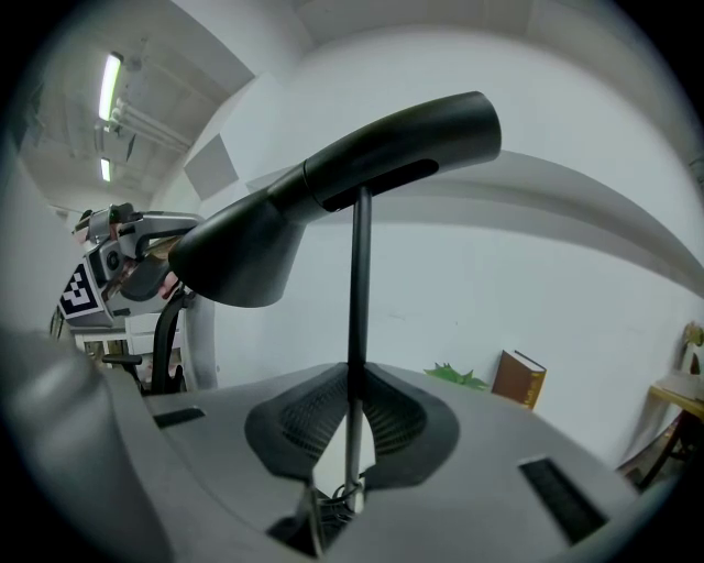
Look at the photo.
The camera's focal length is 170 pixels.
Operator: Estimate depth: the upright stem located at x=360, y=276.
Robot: Approx. 10.2 cm
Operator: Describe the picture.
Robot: A fisheye view from a gripper shows a black lamp close up, with a white wall, a brown book, green leaves and some equipment with a black-and-white marker behind it.
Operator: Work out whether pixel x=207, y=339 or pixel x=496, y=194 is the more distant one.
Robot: Pixel x=207, y=339
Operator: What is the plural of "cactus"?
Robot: Cacti or cactuses
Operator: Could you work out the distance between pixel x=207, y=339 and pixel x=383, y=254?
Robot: Approx. 75.0 cm
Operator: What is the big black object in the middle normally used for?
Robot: Lighting a desk or room
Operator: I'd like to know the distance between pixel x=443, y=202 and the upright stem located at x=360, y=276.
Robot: Approx. 49.6 cm
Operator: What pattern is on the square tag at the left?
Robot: Black and white blocks
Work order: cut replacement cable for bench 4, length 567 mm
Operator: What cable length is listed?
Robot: 567 mm
